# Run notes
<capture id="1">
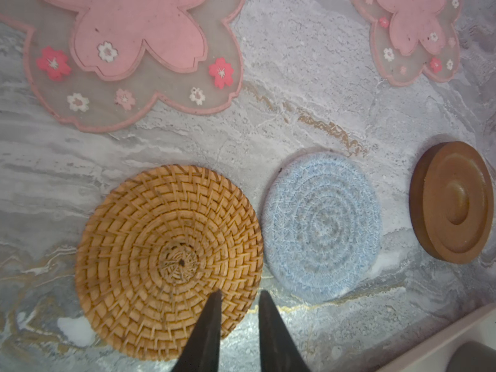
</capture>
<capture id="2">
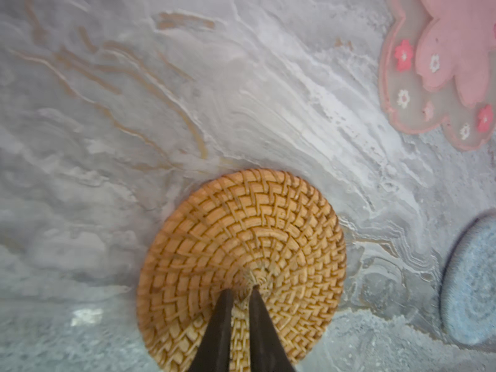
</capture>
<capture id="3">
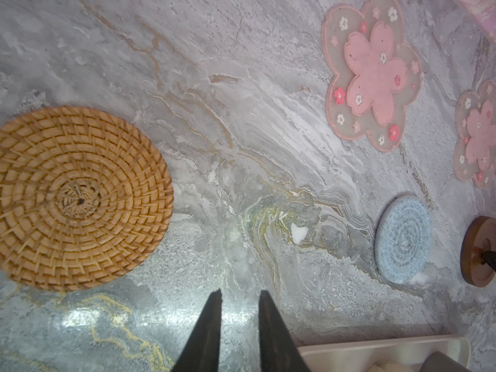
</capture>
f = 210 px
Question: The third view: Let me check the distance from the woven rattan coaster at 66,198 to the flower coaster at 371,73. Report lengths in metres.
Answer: 0.291 m

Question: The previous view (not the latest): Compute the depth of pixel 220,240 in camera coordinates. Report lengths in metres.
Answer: 0.093 m

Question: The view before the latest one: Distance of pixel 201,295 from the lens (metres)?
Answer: 0.093 m

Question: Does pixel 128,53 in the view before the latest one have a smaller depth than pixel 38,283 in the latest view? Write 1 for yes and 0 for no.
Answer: 1

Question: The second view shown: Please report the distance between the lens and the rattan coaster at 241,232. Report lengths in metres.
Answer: 0.096 m

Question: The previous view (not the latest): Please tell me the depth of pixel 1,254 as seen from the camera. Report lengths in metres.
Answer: 0.069 m

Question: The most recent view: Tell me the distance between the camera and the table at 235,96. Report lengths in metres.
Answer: 0.168 m

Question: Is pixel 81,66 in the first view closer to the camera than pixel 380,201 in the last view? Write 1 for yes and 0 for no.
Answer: 1

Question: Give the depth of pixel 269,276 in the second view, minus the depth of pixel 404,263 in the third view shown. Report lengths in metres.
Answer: -0.168 m

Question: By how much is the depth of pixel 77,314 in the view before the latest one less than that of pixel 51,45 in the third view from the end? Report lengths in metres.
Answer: 0.026 m

